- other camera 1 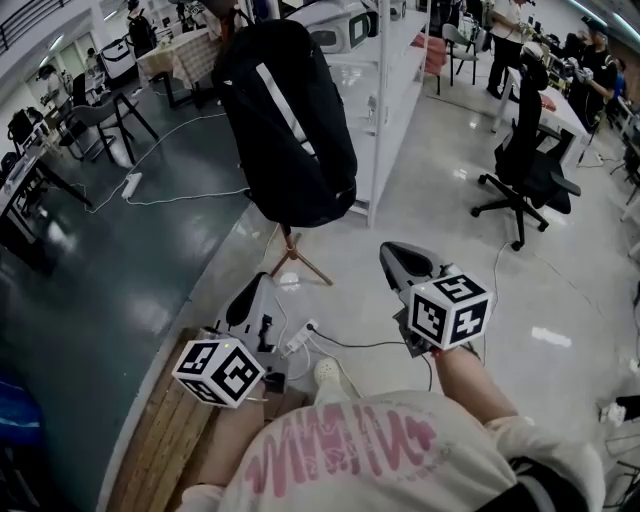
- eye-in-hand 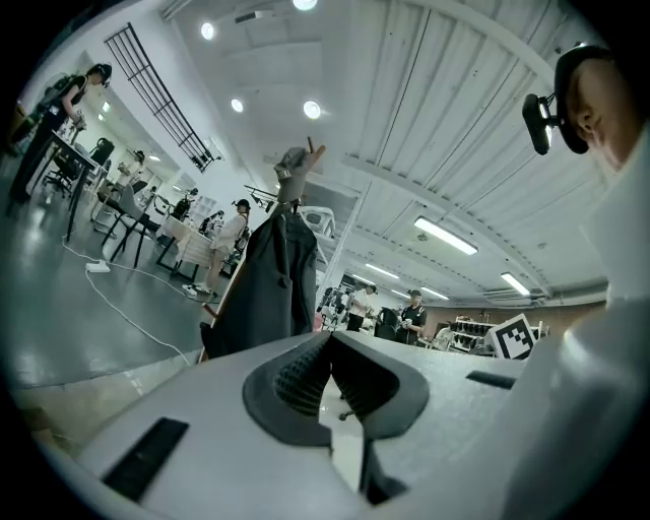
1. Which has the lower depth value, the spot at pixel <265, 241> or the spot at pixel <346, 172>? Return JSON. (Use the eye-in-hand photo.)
{"value": "spot at pixel <265, 241>"}
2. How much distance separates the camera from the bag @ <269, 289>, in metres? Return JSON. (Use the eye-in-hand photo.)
{"value_m": 0.349}
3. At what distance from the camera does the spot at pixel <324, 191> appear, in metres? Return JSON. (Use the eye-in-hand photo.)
{"value_m": 1.256}
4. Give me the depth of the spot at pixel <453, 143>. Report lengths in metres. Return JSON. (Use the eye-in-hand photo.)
{"value_m": 1.110}
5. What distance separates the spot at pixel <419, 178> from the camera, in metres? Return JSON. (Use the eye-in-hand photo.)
{"value_m": 1.757}
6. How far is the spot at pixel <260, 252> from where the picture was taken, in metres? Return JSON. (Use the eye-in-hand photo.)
{"value_m": 0.363}
